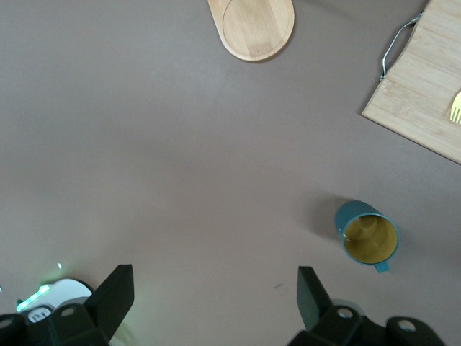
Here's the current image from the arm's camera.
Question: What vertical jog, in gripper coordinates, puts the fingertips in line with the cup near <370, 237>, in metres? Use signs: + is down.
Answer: 0.075

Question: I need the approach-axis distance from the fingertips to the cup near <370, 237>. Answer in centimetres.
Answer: 32.3

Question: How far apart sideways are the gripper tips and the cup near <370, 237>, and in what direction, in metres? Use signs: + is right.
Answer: 0.254

